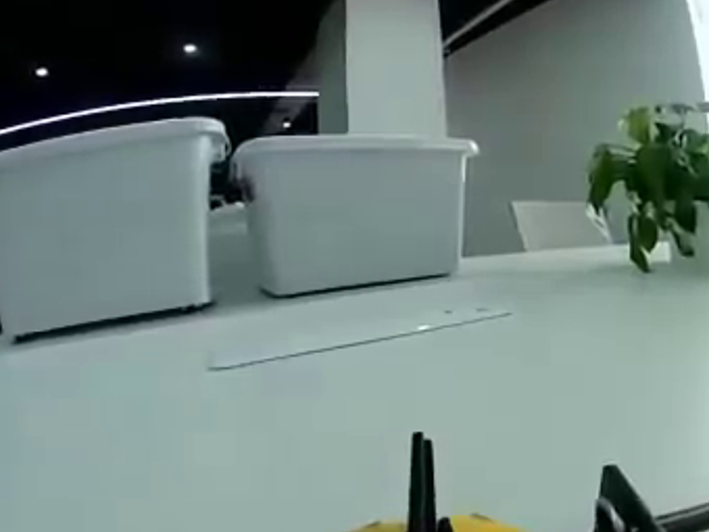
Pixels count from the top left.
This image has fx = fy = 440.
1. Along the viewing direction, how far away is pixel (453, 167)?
Roughly 72.8 centimeters from the viewpoint.
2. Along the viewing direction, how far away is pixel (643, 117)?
Roughly 66.4 centimeters from the viewpoint.
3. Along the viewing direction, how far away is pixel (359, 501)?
Roughly 15.0 centimeters from the viewpoint.
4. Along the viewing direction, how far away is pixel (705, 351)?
Roughly 24.5 centimeters from the viewpoint.
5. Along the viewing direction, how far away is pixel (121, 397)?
Roughly 28.6 centimeters from the viewpoint.
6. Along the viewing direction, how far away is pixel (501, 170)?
Roughly 359.7 centimeters from the viewpoint.
